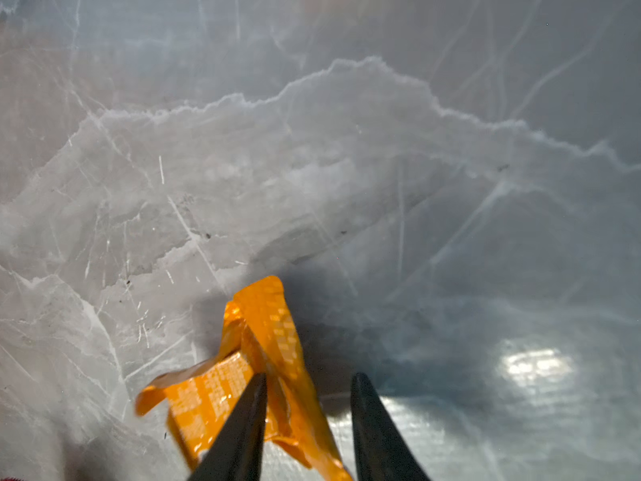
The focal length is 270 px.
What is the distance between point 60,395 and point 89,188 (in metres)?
0.15

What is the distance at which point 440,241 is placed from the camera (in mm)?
85

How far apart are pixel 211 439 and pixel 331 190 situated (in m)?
0.09

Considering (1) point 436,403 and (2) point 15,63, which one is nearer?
(1) point 436,403

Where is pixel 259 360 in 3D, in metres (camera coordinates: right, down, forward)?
(-0.021, 0.038, 0.091)

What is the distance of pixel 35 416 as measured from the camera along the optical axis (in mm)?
210

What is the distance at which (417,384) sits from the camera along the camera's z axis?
0.10 meters

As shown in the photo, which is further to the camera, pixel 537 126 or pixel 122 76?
pixel 122 76

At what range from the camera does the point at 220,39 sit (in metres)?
0.10

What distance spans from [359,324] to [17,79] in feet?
0.77

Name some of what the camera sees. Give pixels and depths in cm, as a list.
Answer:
- small orange packet (262,329): 8.5 cm
- bench (224,166): 10.8 cm

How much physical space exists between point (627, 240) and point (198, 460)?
0.15m

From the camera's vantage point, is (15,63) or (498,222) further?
(15,63)

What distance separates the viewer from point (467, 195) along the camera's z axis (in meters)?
0.08

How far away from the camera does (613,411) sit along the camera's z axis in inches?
3.05

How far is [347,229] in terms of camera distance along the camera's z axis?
95 mm

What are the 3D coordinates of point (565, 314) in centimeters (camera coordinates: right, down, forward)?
(6.6, 1.9, 7.7)

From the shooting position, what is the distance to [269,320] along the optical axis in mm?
85
